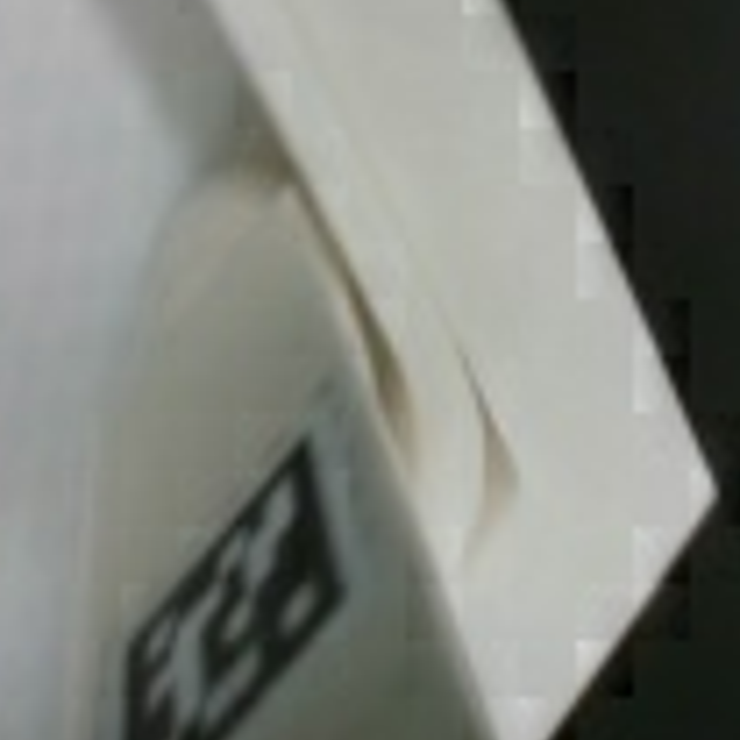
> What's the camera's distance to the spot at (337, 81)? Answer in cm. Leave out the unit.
14.2
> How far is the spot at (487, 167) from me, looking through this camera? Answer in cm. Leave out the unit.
14.7
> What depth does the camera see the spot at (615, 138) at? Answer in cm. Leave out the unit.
17.7
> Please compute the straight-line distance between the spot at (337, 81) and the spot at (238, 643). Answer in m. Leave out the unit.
0.059
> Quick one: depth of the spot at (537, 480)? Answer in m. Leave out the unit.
0.157
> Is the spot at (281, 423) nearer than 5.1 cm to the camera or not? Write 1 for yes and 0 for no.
0
